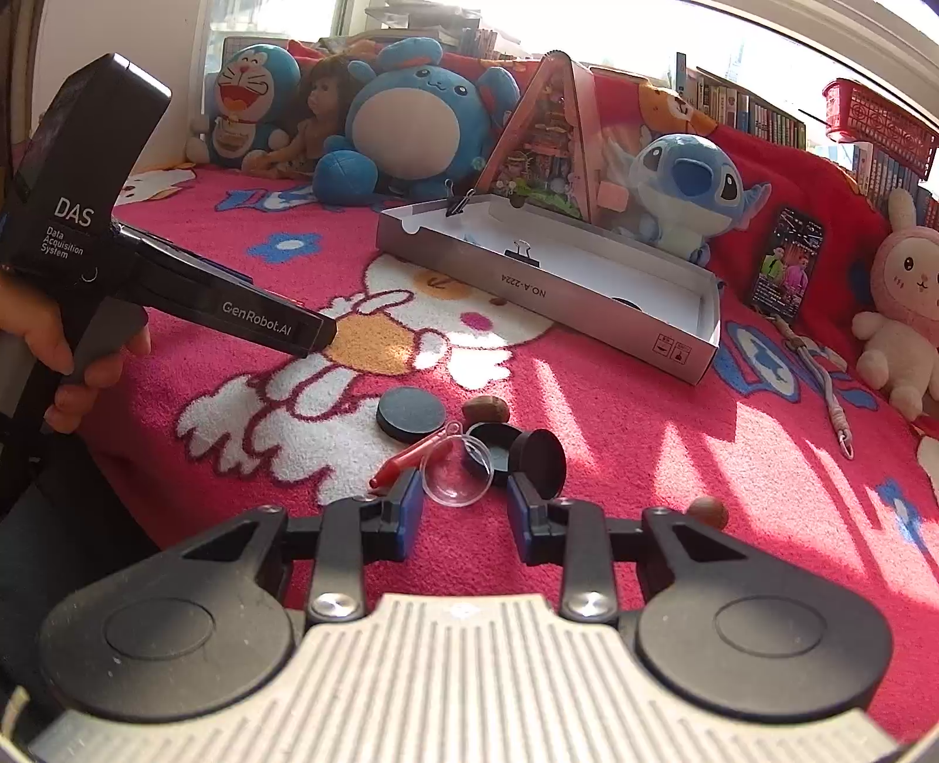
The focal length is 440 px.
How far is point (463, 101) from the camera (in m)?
0.493
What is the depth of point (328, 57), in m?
0.510
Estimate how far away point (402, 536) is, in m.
0.094
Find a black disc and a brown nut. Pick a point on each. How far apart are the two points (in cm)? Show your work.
Black disc: at (410, 414), depth ≈ 20.5 cm
Brown nut: at (486, 407), depth ≈ 21.0 cm
Difference in the image plane ≈ 3.6 cm
Depth difference = 21.0 - 20.5 = 0.5 cm
Straight-line distance = sqrt(difference in the image plane^2 + depth difference^2) = sqrt(3.6^2 + 0.5^2) = 3.6 cm
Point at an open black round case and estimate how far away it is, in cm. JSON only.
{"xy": [517, 455], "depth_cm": 17.5}
